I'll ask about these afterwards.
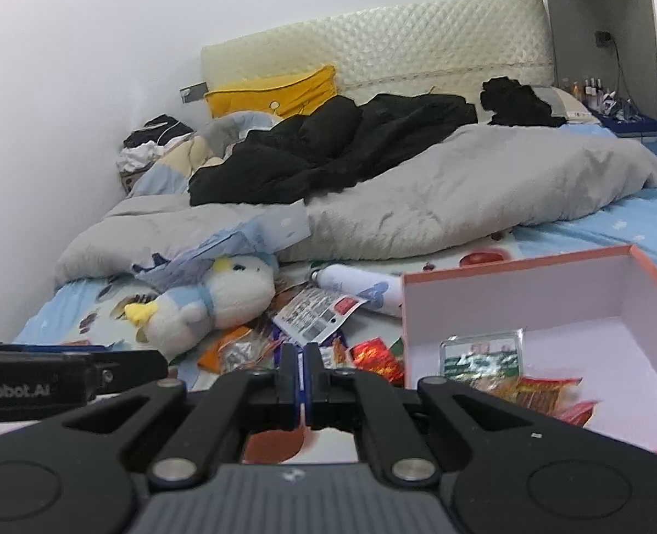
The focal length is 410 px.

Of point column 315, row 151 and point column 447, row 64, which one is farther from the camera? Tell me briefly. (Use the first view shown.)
Point column 447, row 64, it's more distant.

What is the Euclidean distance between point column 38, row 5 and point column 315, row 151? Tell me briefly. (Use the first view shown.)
The distance is about 148.4 cm.

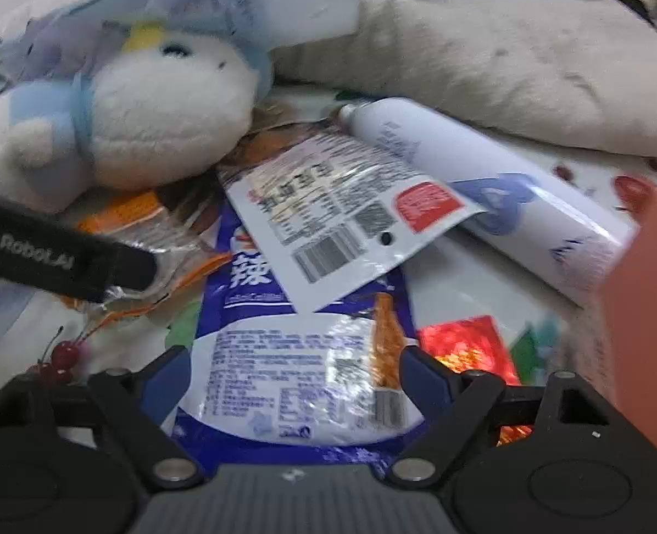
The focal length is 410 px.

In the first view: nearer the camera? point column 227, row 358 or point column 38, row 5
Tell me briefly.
Closer: point column 227, row 358

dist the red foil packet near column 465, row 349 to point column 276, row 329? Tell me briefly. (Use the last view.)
Around 9.4 cm.

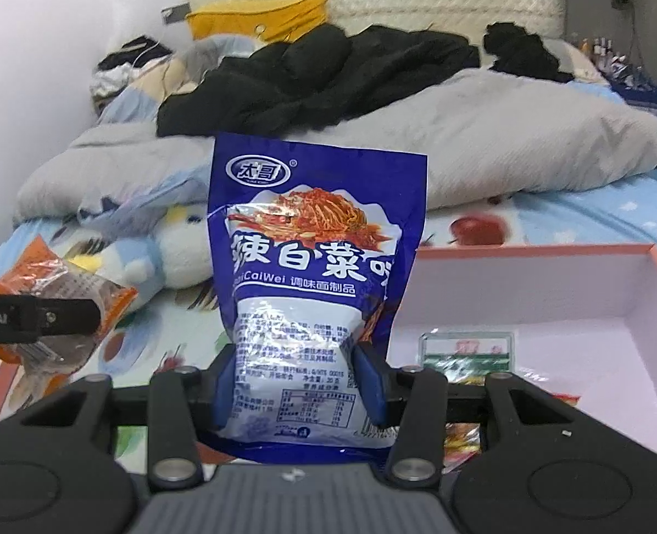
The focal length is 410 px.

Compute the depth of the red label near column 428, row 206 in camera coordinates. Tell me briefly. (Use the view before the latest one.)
I'd say 21.1 cm.

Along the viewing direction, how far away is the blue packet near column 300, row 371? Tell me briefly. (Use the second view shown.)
I'd say 17.9 cm.

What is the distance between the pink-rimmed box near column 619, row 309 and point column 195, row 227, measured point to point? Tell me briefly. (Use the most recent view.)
Approximately 56.4 cm.

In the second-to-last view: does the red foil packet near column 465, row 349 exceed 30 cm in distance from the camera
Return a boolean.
false

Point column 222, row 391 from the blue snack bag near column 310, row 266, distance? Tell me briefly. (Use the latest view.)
They're about 6.8 cm apart.

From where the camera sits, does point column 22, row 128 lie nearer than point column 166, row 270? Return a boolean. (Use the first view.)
false

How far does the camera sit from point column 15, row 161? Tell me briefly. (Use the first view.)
114.2 cm from the camera.

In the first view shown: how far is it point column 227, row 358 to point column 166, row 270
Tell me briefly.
Roughly 17.7 cm.

